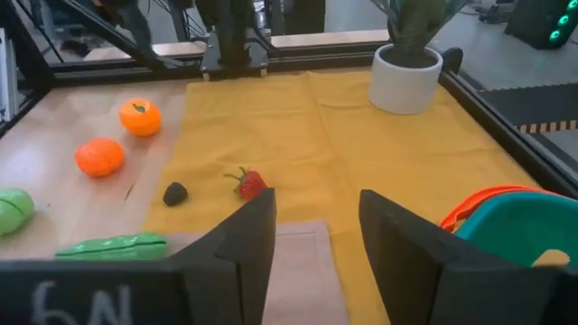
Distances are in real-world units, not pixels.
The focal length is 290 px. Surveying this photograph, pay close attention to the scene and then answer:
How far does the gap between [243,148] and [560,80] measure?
2.876m

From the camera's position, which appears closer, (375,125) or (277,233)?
(277,233)

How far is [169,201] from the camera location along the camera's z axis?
0.327 metres

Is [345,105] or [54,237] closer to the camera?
[54,237]

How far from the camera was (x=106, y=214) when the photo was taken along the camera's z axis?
325mm

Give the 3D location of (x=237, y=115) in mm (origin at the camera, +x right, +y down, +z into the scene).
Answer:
(-76, -72, 462)

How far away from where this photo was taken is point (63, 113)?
1.604 ft

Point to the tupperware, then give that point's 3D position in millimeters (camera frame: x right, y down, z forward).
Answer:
(515, 226), at (174, 50, 222)

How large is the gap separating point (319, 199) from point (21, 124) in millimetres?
492

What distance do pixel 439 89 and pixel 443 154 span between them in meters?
0.175

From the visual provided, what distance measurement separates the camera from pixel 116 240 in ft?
0.878

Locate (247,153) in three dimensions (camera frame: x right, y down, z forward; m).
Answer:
(-0.053, -0.011, 0.394)

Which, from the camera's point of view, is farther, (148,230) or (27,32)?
(27,32)

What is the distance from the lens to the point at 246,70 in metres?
0.549

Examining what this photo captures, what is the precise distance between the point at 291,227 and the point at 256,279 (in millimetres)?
221

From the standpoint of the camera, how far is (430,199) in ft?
1.070

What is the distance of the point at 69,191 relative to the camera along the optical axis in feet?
1.156

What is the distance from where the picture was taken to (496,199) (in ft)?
0.687
